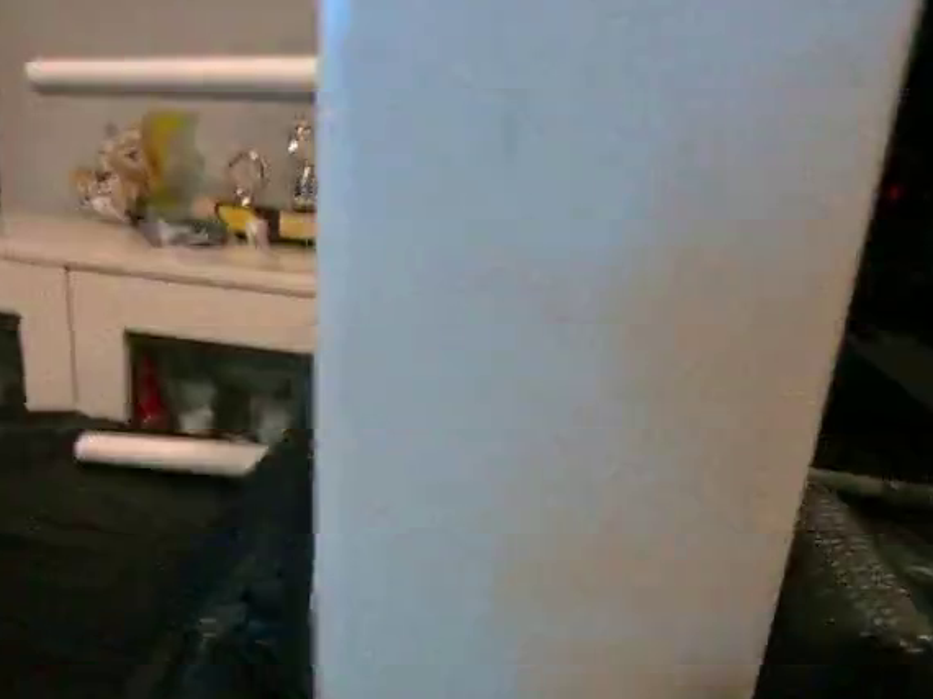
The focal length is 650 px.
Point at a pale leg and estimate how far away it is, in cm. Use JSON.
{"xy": [596, 378], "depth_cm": 5.6}
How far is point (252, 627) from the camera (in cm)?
6.0
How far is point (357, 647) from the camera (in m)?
0.063
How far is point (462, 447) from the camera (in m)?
0.058
